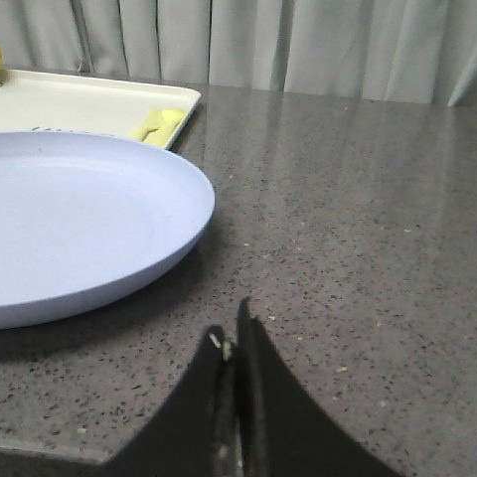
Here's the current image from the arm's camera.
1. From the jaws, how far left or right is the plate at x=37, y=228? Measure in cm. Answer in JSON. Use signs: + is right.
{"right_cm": -12.2}
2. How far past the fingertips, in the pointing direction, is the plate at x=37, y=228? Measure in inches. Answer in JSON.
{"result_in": 7.5}
